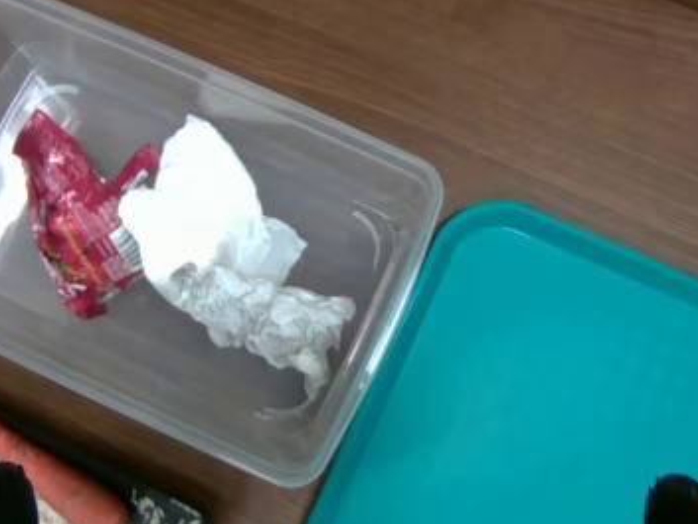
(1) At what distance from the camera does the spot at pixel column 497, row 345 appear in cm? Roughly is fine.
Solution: Roughly 43 cm from the viewpoint.
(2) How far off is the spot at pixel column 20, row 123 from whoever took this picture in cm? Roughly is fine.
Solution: That's 45 cm.
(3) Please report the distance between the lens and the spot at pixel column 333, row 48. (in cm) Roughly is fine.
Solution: That's 47 cm.
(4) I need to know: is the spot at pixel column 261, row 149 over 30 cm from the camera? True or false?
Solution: true
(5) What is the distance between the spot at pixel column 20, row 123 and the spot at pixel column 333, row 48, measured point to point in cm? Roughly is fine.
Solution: About 23 cm.
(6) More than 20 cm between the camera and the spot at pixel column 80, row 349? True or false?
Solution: true
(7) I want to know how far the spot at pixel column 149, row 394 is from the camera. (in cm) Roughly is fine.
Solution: I'd say 42 cm.
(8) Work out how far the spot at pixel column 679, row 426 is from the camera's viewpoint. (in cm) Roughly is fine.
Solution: I'd estimate 42 cm.
